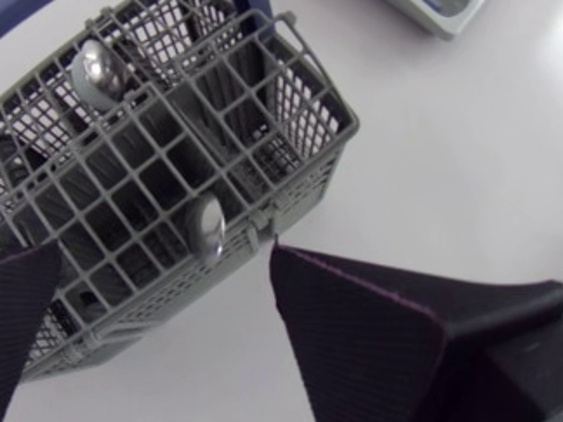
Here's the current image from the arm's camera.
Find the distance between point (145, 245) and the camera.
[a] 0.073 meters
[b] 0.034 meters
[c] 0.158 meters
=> c
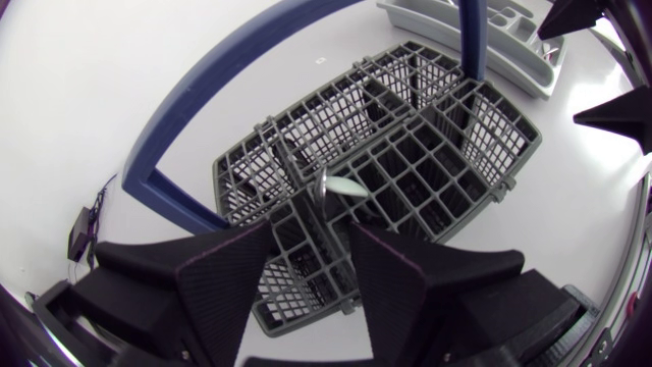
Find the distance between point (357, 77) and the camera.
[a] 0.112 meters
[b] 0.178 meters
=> b
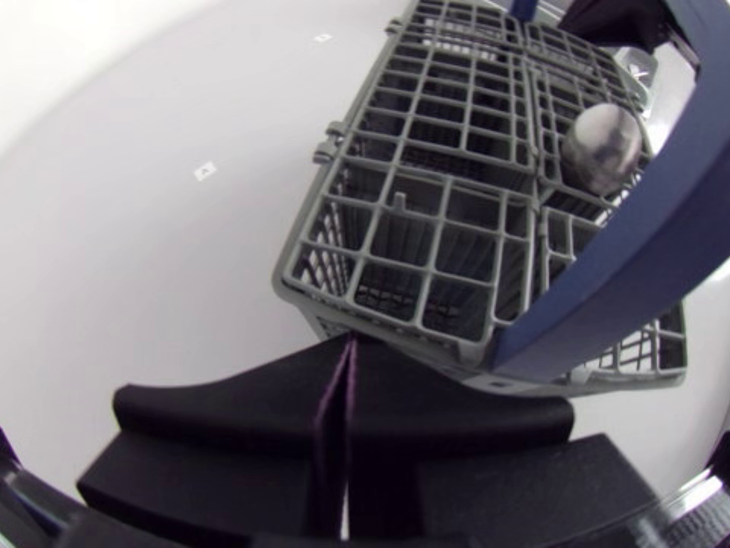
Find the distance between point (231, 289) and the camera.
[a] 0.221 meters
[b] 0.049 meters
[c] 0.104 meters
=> a
